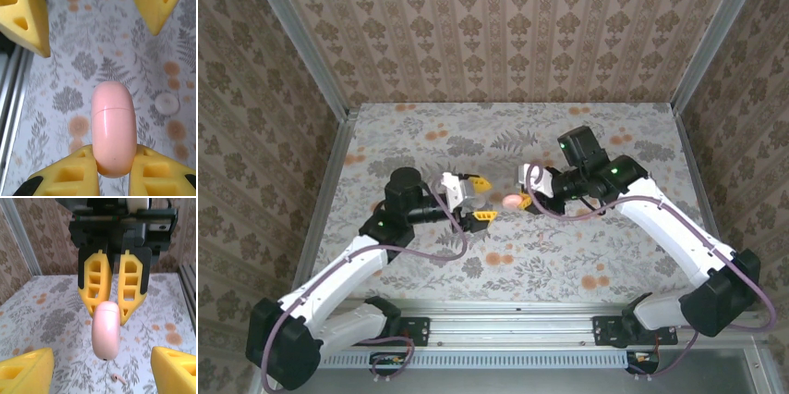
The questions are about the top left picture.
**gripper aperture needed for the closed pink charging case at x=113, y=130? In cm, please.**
roughly 1.9 cm

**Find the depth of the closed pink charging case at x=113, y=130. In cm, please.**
7.1 cm or so.

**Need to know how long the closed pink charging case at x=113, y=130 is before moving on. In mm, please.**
Around 43 mm long.

